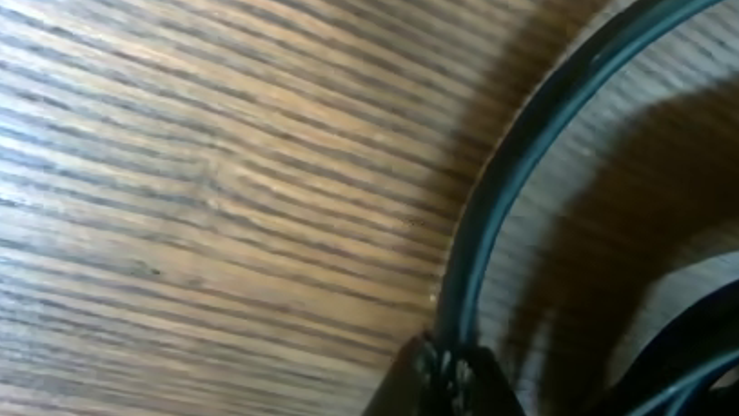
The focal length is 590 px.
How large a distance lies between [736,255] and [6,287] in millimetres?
113

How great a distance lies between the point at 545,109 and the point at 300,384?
5.9 centimetres

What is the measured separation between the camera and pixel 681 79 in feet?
0.27

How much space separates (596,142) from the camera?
0.278 ft

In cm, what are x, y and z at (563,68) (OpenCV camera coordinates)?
(2.6, -1.9, 7.5)

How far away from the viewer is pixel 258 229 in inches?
3.41

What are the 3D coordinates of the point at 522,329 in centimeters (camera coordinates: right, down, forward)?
(2.6, 2.1, 9.8)

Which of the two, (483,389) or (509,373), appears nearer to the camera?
(483,389)

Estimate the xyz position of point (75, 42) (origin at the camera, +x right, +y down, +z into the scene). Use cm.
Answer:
(-3.4, -2.0, 7.4)

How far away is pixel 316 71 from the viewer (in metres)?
0.08

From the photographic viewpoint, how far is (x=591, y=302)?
0.10 m

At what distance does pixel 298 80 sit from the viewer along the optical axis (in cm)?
7.8

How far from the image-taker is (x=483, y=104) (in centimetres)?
8.1

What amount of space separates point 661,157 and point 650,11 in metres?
0.03

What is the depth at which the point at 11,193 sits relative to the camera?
3.21 inches

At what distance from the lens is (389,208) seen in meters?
0.09

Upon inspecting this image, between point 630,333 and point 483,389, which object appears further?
point 630,333

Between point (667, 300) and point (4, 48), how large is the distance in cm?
10.4

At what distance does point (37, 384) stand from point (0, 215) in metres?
0.03
